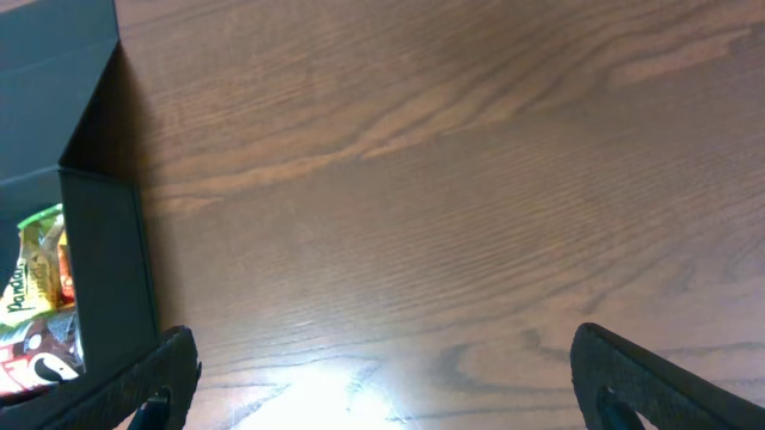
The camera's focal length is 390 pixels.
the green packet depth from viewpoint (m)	0.325
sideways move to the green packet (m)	left 0.296
